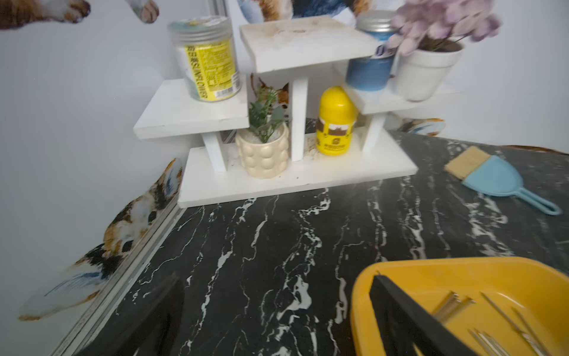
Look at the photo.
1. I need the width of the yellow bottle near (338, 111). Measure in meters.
about 0.064 m
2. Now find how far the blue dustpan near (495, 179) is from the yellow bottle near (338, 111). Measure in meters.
about 0.325 m
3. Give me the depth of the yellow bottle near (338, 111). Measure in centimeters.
about 34.7 cm
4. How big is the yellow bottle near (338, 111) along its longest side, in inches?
about 4.7 in
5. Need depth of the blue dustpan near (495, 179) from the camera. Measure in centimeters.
about 37.4 cm
